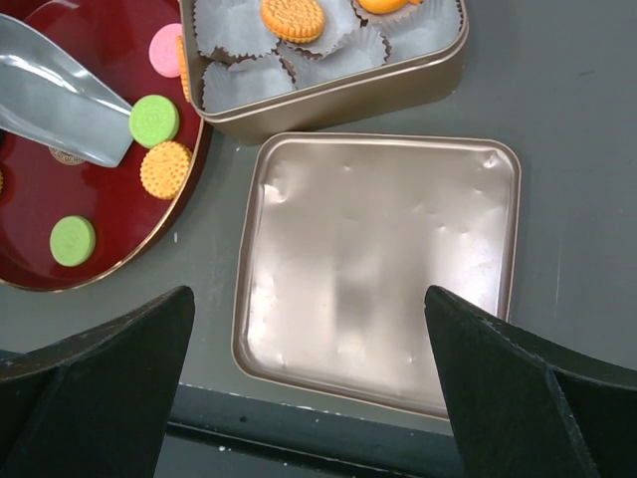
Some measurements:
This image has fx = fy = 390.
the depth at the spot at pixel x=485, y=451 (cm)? 9.8 cm.
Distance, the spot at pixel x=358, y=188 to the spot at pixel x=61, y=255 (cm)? 26.9 cm.
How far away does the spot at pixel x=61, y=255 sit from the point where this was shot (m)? 0.343 m.
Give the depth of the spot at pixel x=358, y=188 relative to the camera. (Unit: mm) 288 mm.
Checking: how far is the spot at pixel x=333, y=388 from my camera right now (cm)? 28.0 cm.
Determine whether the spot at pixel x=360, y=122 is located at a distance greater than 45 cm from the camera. No.
